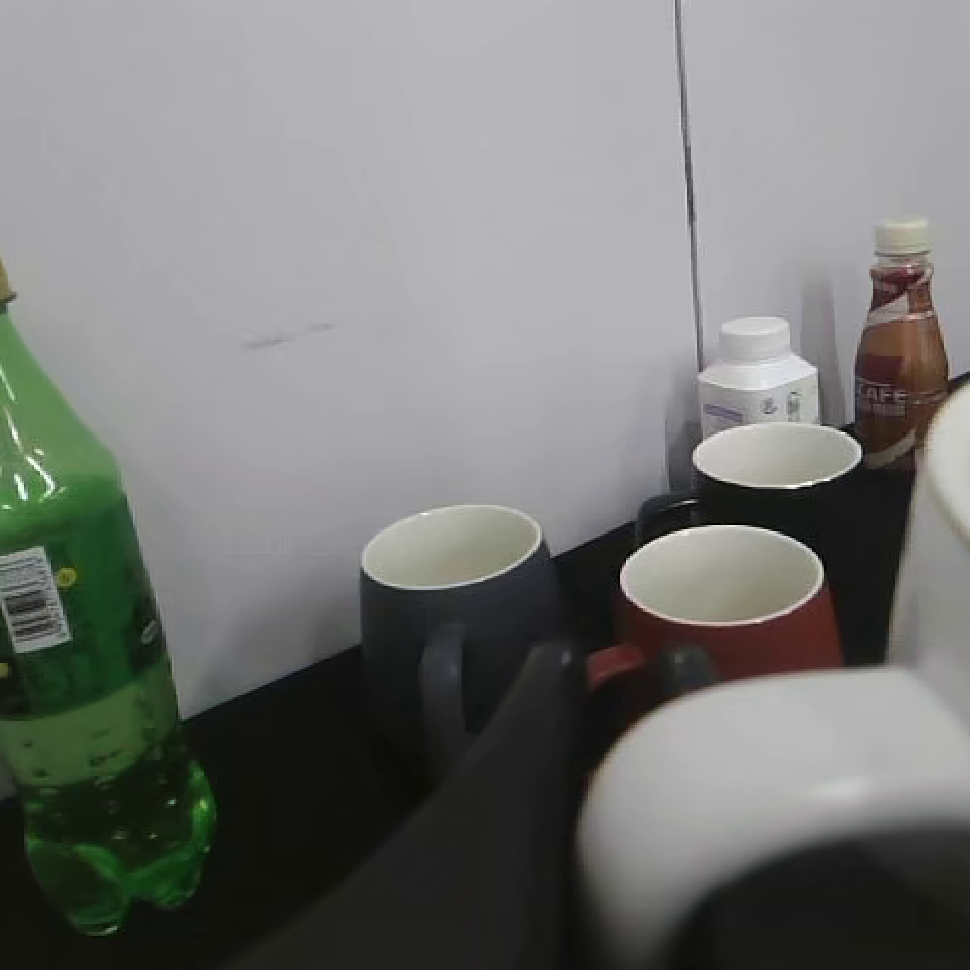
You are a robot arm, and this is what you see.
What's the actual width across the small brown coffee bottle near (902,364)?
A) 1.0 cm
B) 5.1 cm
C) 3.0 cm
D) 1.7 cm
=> B)
